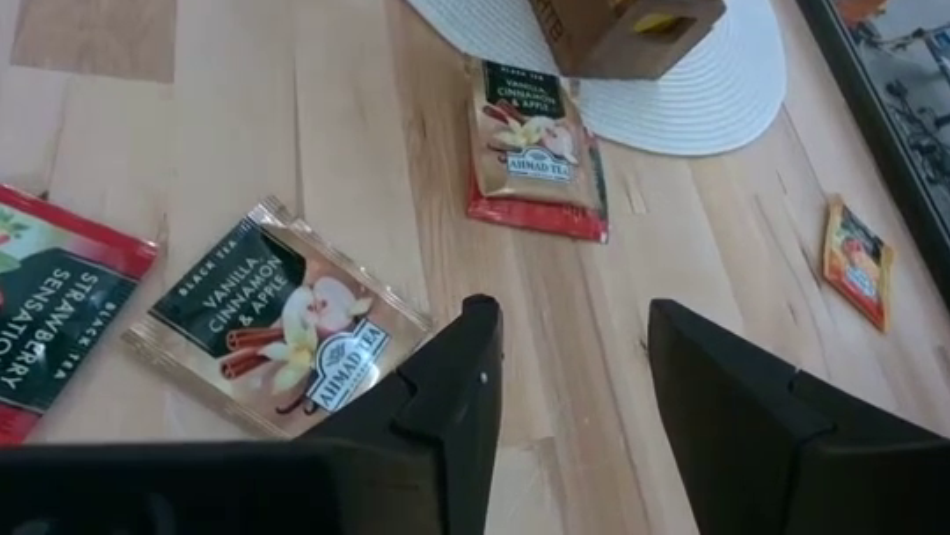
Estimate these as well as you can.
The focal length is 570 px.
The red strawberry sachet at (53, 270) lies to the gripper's left.
